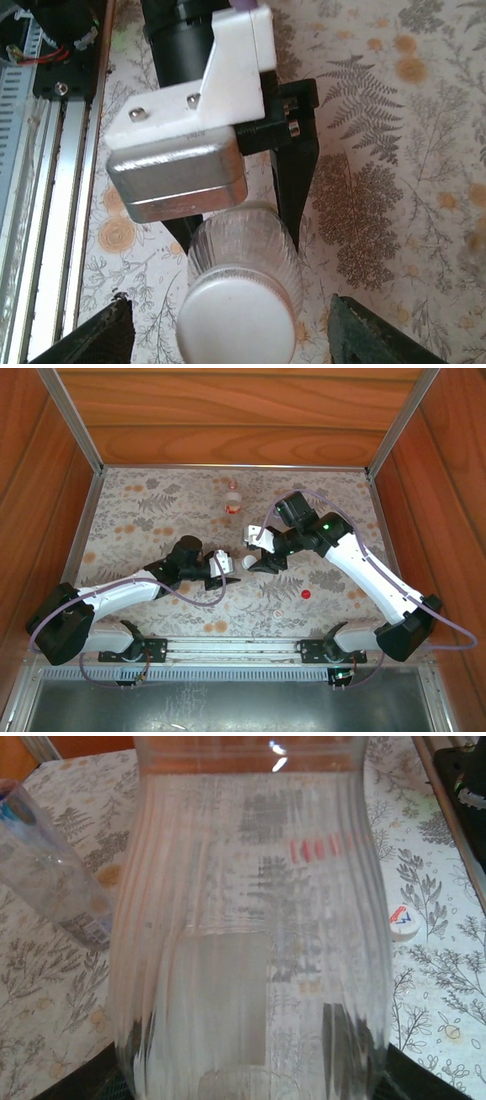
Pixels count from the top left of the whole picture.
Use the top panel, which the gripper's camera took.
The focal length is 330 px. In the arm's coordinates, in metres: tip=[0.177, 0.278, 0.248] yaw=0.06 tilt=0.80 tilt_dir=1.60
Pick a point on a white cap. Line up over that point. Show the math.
White cap: pixel (236, 332)
Spot straight below the gripper: (230, 314)
Offset right in the image ≈ 0.002 m
Offset up in the image ≈ -0.005 m
Image right, in the arm's axes = (cos(yaw), sin(yaw)) = (cos(0.06), sin(0.06)) = (0.998, 0.060)
Image up, in the arm's axes = (-sin(yaw), cos(yaw)) = (-0.060, 0.998)
Move = offset right * image right + offset up * image up = 0.002 * (0.998, 0.060) + (-0.005) * (-0.060, 0.998) = (0.002, -0.005) m
Target = tip + move = (0.177, 0.278) + (0.002, -0.005) = (0.179, 0.273) m
Length of the move = sqrt(0.002^2 + (-0.005)^2) = 0.005 m
Lined up already (within 0.02 m)? 0.005 < 0.02, so yes
